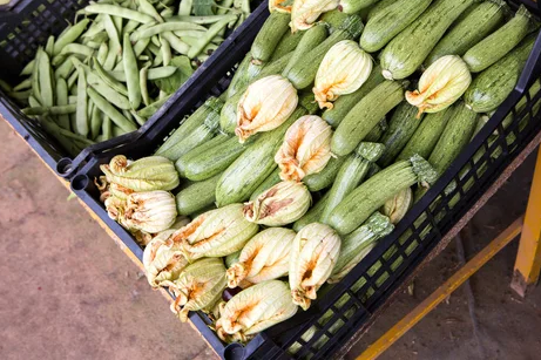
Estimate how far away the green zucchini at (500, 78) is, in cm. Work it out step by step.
Endpoints: (466, 106), (536, 36)
Actual size: about 28.0 cm
Size in pixels = sqrt((536 - 466)^2 + (106 - 36)^2) = 99 px
Focal length: about 680 px
Depth = focal length * actual size / size in pixels = 680 * 28.0 / 99 = 192.3 cm
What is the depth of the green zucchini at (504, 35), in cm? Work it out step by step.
Endpoints: (468, 68), (532, 15)
Actual size: about 23.7 cm
Size in pixels = sqrt((532 - 468)^2 + (68 - 15)^2) = 83 px
Depth = focal length * actual size / size in pixels = 680 * 23.7 / 83 = 194.2 cm
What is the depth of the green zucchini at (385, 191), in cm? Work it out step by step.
Endpoints: (327, 224), (429, 163)
Actual size: about 32.4 cm
Size in pixels = sqrt((429 - 327)^2 + (224 - 163)^2) = 119 px
Depth = focal length * actual size / size in pixels = 680 * 32.4 / 119 = 185.1 cm
